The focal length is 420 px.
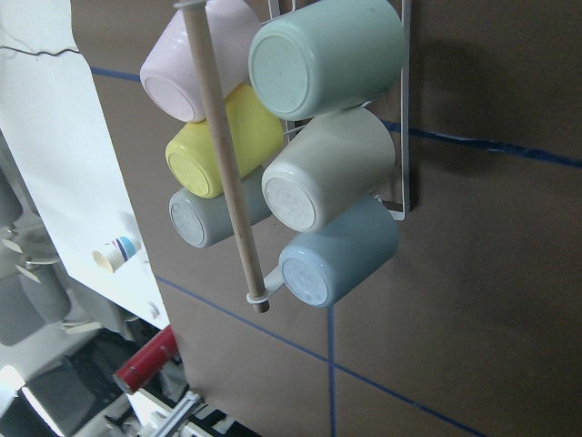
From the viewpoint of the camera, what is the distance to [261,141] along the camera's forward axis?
364mm

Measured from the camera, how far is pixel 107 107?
25.37 inches

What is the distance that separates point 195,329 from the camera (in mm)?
871

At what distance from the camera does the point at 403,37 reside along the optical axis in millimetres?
274

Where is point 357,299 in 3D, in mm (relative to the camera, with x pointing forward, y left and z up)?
(547, -86, -101)

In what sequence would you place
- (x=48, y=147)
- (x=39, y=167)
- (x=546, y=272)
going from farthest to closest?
1. (x=39, y=167)
2. (x=48, y=147)
3. (x=546, y=272)

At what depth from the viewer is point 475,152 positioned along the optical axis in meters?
0.367

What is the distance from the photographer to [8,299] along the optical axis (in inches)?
92.67

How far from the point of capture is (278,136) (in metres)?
0.376

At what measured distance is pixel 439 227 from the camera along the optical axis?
1.395 feet

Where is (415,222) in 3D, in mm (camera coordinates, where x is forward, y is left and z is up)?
(439, -128, -2)

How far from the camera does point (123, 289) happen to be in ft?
4.097

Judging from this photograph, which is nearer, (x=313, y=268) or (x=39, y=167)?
(x=313, y=268)

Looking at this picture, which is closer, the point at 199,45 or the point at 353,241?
the point at 199,45

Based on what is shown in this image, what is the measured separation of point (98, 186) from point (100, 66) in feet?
1.532

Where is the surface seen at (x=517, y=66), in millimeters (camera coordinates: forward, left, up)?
(317, -170, 116)

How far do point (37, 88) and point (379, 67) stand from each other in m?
0.935

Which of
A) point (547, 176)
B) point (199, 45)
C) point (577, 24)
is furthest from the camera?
point (547, 176)

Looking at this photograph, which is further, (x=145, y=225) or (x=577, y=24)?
(x=145, y=225)

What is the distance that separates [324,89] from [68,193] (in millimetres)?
1074

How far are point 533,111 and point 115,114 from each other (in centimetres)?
55.9

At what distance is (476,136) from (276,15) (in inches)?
8.46

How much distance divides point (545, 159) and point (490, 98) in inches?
2.58
